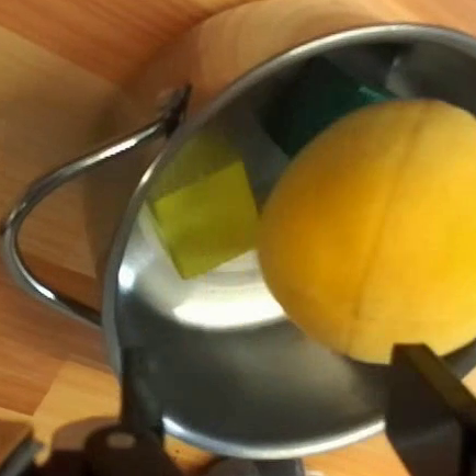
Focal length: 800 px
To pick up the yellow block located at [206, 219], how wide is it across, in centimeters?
3.0 cm.
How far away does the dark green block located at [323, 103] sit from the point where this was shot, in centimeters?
23.7 cm.
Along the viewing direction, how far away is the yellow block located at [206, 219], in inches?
9.4 in.
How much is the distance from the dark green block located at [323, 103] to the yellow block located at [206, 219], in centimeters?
4.8 cm.
